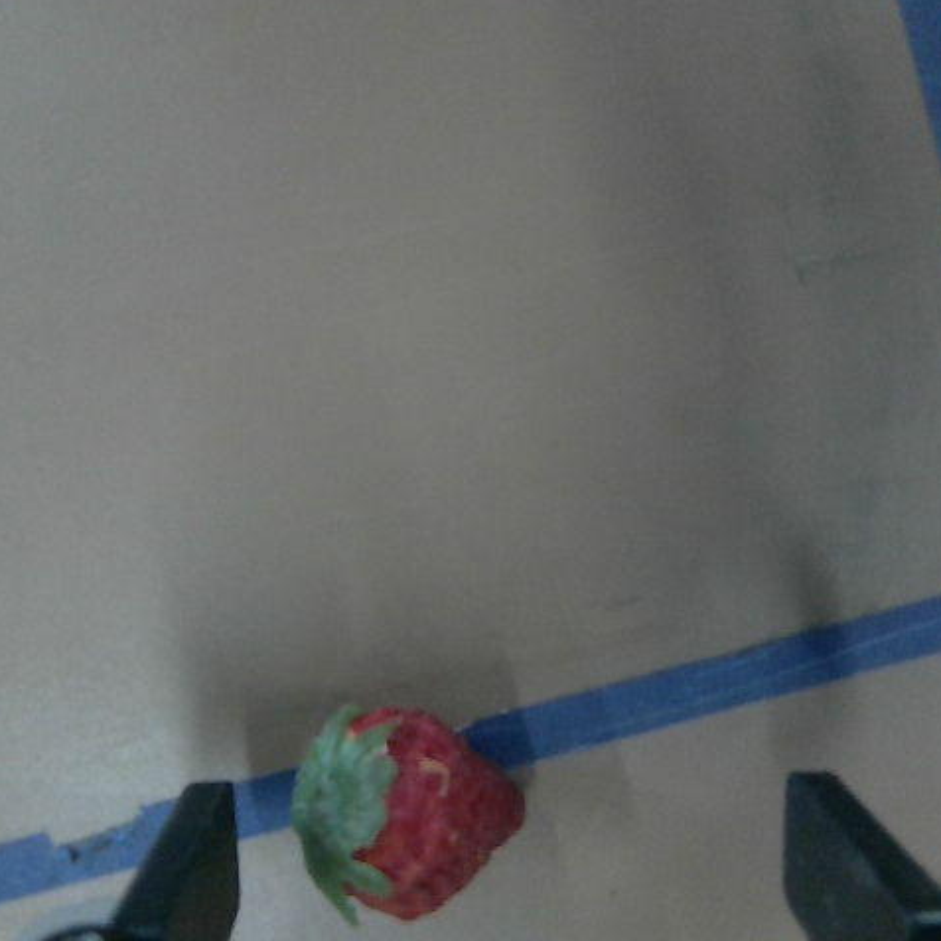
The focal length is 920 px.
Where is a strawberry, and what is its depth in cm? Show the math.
Pixel: (403, 811)
Endpoints: (314, 742), (467, 885)
Apparent size = √((467 - 314)² + (885 - 742)²) = 209 px
True size ≈ 3.2 cm
Depth = focal length · true size / apparent size = 920 · 3.2 / 209 = 14.1 cm
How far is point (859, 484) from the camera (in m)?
0.17
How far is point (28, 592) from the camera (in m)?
0.16
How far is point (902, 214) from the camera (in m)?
0.17
